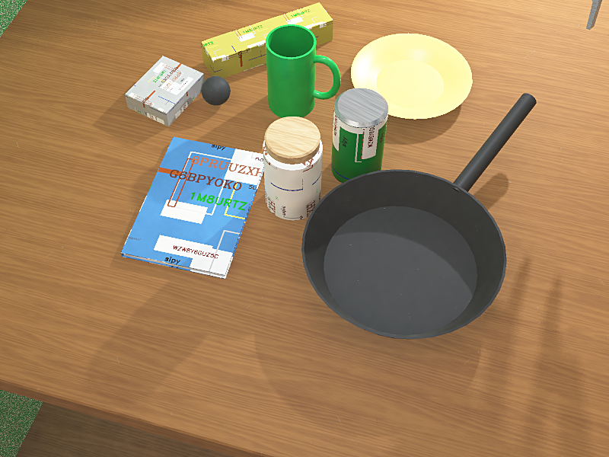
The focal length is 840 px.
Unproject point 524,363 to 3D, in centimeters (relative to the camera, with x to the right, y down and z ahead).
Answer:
(24.8, 15.3, 94.6)

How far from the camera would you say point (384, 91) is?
1.190m

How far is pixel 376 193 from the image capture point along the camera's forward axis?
1060 mm

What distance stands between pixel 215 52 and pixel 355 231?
1.121ft

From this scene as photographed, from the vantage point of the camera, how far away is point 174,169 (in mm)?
1097

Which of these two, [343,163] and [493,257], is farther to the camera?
[343,163]

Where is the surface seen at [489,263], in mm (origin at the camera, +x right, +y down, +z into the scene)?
(221, 41, 996)

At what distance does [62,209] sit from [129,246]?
0.114 meters

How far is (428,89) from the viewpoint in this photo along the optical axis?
1.192m

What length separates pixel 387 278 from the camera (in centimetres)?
100.7

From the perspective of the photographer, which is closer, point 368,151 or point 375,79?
point 368,151

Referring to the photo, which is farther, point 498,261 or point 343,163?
point 343,163

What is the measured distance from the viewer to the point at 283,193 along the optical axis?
1013 millimetres

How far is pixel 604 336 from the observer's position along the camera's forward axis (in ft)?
3.174

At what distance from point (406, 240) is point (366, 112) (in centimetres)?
16.6

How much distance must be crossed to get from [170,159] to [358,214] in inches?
10.25

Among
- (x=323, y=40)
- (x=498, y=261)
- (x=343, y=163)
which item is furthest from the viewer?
(x=323, y=40)

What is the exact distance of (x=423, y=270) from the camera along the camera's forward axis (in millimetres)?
1014

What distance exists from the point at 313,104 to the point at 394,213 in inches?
8.36

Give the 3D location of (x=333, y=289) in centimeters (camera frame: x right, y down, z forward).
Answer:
(3.4, 7.3, 99.7)

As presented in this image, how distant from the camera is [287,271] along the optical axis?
1.017m

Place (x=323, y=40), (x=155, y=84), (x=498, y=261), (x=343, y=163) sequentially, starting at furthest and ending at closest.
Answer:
(x=323, y=40)
(x=155, y=84)
(x=343, y=163)
(x=498, y=261)

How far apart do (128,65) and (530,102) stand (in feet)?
1.878
